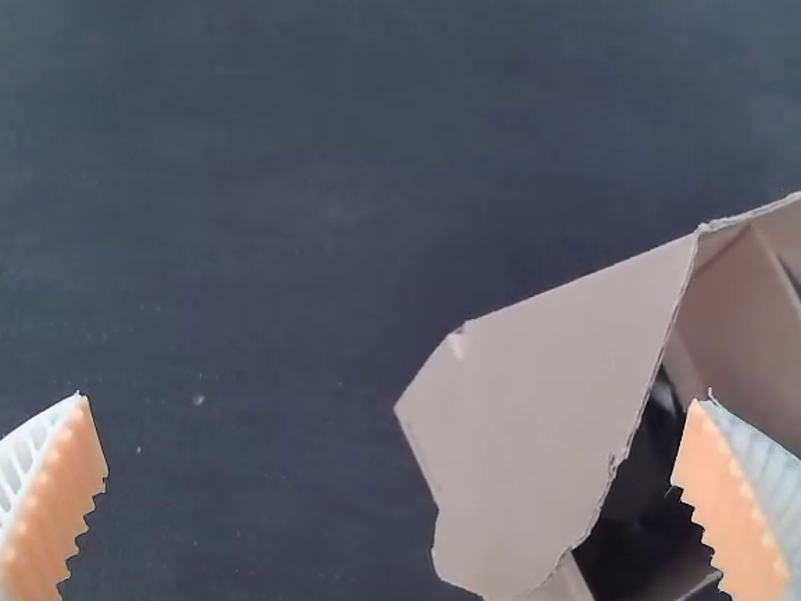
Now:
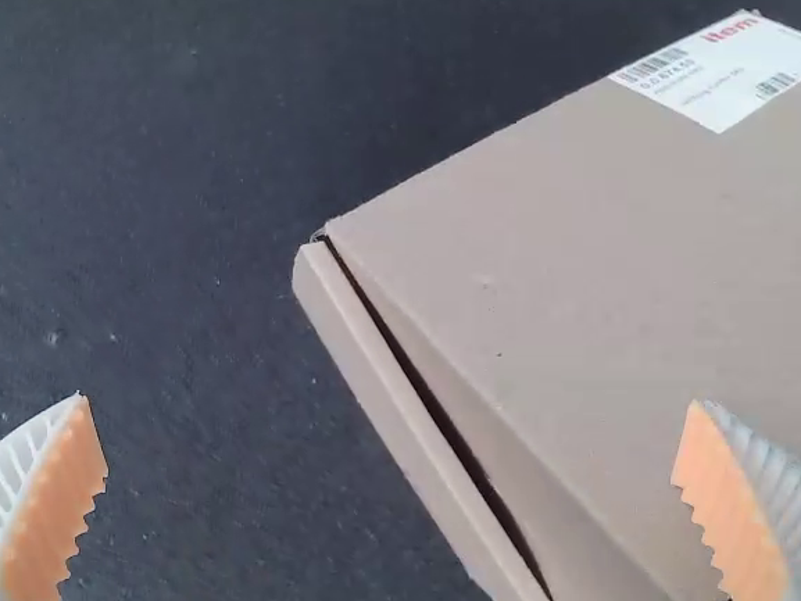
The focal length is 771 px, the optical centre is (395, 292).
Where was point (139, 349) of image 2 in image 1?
[271, 423]
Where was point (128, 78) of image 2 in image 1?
[293, 219]
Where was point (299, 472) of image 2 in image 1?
[382, 544]
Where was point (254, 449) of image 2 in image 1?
[350, 519]
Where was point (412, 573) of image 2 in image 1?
out of view
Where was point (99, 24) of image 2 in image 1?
[273, 170]
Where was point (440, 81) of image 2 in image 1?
[528, 278]
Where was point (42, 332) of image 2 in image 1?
[188, 391]
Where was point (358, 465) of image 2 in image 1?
[430, 548]
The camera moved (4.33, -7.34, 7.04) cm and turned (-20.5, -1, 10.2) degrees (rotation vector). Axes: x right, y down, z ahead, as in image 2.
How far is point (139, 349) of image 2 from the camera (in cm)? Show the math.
Same point in image 1: (271, 423)
Lens distortion: too large to triangulate
Depth ≈ 26.2 cm
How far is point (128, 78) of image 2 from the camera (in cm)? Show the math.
Same point in image 1: (293, 219)
Lens distortion: too large to triangulate
Depth ≈ 27.6 cm
